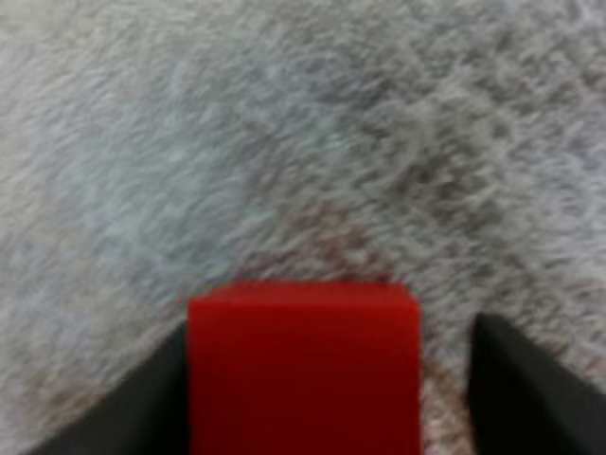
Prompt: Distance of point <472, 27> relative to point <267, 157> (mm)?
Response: 54

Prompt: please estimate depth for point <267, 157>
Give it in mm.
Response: 133

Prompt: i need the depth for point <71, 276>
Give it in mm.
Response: 138

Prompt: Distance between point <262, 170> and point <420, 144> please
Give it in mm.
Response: 36

